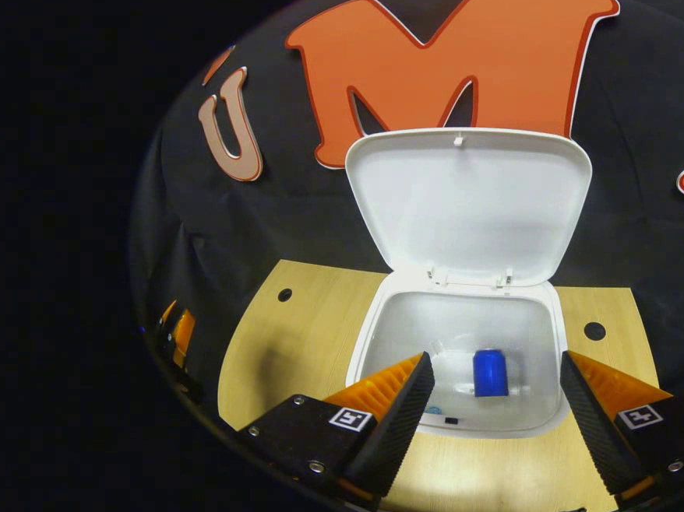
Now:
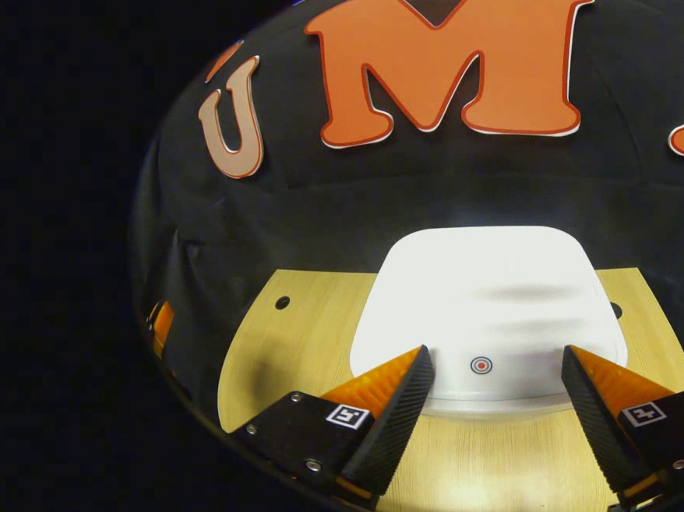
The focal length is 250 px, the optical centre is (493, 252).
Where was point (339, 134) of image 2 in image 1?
[332, 155]
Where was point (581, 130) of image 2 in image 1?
hidden
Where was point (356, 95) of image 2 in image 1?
[344, 118]
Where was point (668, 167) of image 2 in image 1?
[673, 205]
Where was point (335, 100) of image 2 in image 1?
[324, 122]
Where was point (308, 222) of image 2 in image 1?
[311, 223]
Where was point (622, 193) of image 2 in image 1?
[620, 225]
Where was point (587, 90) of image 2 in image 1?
[592, 125]
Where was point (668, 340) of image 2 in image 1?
[645, 364]
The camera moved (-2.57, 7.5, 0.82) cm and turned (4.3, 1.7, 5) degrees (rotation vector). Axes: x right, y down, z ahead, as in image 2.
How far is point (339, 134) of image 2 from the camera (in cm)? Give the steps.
Same point in image 1: (332, 155)
Lens distortion: too large to triangulate
Estimated depth ≈ 26.1 cm
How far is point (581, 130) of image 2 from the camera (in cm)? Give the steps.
Same point in image 1: hidden, so can't triangulate
Estimated depth ≈ 27.9 cm
